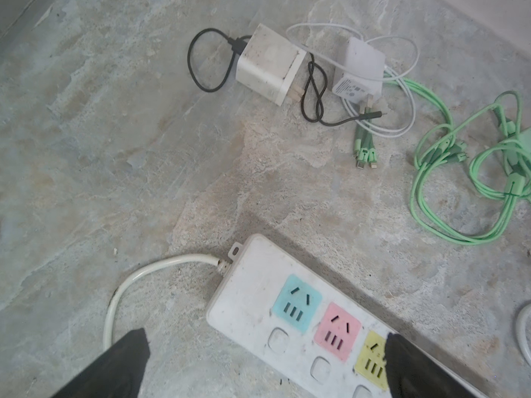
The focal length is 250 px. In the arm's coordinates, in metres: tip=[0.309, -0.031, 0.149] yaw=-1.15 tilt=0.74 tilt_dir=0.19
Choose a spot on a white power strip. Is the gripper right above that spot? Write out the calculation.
White power strip: pixel (276, 309)
Going straight down, the gripper lands at: (233, 302)
Error right in the image: about 0.037 m
Error up in the image: about -0.006 m
Image right, in the arm's axes = (cos(yaw), sin(yaw)) = (cos(-1.15), sin(-1.15)) = (0.408, -0.913)
Image up, in the arm's axes = (-sin(yaw), cos(yaw)) = (0.913, 0.408)
Move = error right * image right + error up * image up = 0.037 * (0.408, -0.913) + (-0.006) * (0.913, 0.408) = (0.010, -0.036) m
Goal = tip + move = (0.309, -0.031) + (0.010, -0.036) = (0.319, -0.067) m
Distance to move = sqrt(0.010^2 + (-0.036)^2) = 0.037 m
Lined up (within 0.02 m)? 0.037 >= 0.02, so no
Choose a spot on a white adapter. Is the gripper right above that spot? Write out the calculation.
White adapter: pixel (271, 59)
Going straight down, the gripper lands at: (233, 302)
Error right in the image: about 0.032 m
Error up in the image: about 0.215 m
Image right, in the arm's axes = (cos(yaw), sin(yaw)) = (cos(-1.15), sin(-1.15)) = (0.408, -0.913)
Image up, in the arm's axes = (-sin(yaw), cos(yaw)) = (0.913, 0.408)
Move = error right * image right + error up * image up = 0.032 * (0.408, -0.913) + 0.215 * (0.913, 0.408) = (0.209, 0.059) m
Goal = tip + move = (0.309, -0.031) + (0.209, 0.059) = (0.518, 0.028) m
Distance to move = sqrt(0.209^2 + 0.059^2) = 0.217 m
Lined up (within 0.02 m)? 0.217 >= 0.02, so no
